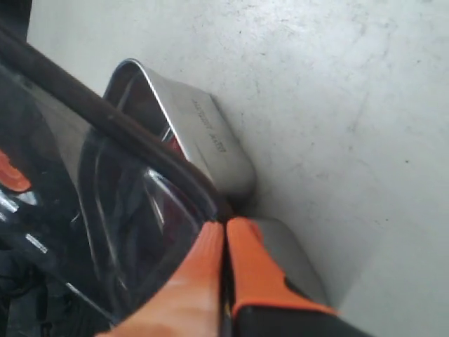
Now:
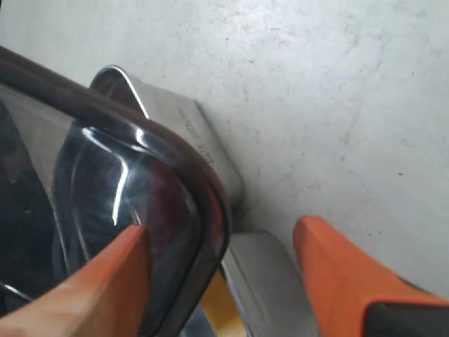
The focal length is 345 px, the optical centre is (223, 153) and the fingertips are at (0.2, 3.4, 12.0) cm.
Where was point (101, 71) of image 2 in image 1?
[120, 65]
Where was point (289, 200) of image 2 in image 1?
[299, 189]
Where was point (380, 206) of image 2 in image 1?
[387, 194]
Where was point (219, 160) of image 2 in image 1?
[232, 150]
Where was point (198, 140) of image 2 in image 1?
[212, 131]
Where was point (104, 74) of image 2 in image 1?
[124, 68]
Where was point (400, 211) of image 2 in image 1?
[407, 199]
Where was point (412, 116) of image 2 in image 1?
[418, 104]
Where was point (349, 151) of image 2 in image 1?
[356, 140]
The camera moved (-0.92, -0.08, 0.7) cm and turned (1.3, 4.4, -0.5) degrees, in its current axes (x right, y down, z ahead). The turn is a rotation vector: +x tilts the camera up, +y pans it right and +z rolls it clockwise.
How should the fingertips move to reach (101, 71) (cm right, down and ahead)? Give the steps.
In image 1: (120, 65)
Lens distortion: small
Corrected for the turn = (120, 65) rotated by (-1.3, -4.4, 0.5) degrees = (92, 70)
Shift in x = 92 - 101 = -9 px, too small to triangulate
Depth by eye: about 23.0 cm
Right of the camera = (x - centre x) * depth / focal length = (101 - 223) * 23.0 / 345 = -8.1 cm
Down from the camera = (y - centre y) * depth / focal length = (71 - 153) * 23.0 / 345 = -5.5 cm
From the fingertips = (right, down, depth) - fingertips = (-8.1, -5.5, 23.0) - (0.2, 3.4, 12.0) = (-8.3, -8.9, 11.0) cm
Would closing now pinch that exact spot? no
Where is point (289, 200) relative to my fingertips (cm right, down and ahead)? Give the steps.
In image 1: (299, 189)
Lens distortion: small
Corrected for the turn = (299, 189) rotated by (-1.3, -4.4, 0.5) degrees = (271, 197)
Shift in x = 271 - 289 = -18 px
Pixels from centre = 271 - 223 = 48 px
Depth = (focal length * move right - pixels from centre * move ahead) / shift = (345 * (-0.92) - 48 * 0.7) / (-18) = (-317.4 - 33.6) / (-18) = -351 / (-18) = 19.5 cm
Right of the camera = (x - centre x) * depth / focal length = (289 - 223) * 19.5 / 345 = 3.7 cm
Down from the camera = (y - centre y) * depth / focal length = (200 - 153) * 19.5 / 345 = 2.7 cm
From the fingertips = (right, down, depth) - fingertips = (3.7, 2.7, 19.5) - (0.2, 3.4, 12.0) = (3.5, -0.7, 7.5) cm
Would closing now pinch that exact spot? no
